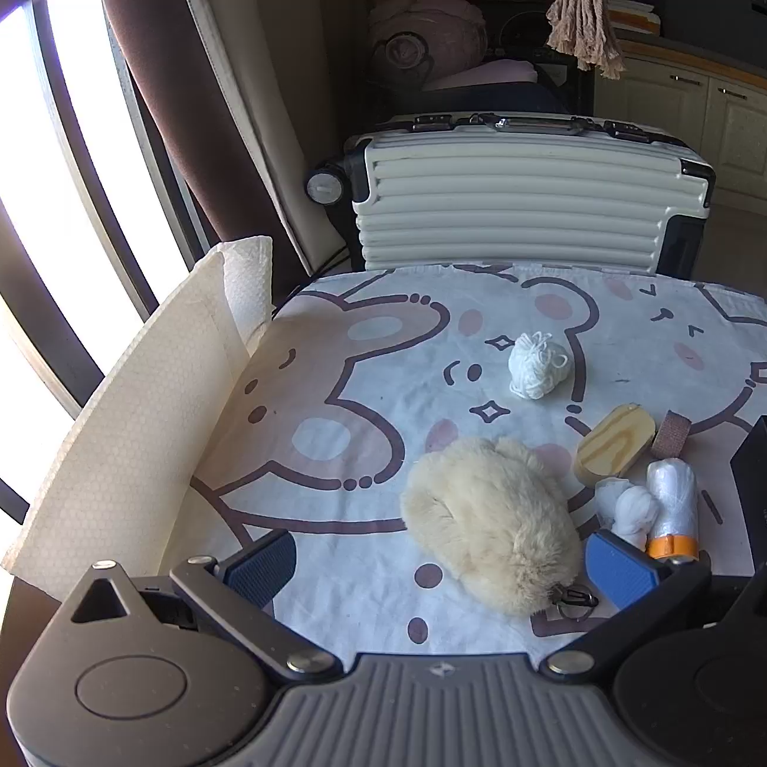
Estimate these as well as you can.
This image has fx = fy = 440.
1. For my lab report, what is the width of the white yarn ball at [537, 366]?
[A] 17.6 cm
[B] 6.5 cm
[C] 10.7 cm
[B] 6.5 cm
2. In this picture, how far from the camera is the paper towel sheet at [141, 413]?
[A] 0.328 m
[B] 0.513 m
[A] 0.328 m
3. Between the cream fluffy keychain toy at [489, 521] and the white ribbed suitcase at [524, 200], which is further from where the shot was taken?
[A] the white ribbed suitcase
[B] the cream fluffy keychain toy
[A] the white ribbed suitcase
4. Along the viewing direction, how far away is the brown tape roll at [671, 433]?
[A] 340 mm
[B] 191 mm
[A] 340 mm
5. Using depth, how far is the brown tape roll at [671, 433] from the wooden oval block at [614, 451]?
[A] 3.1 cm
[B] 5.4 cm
[B] 5.4 cm
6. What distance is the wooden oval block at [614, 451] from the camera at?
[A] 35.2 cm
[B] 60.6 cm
[A] 35.2 cm
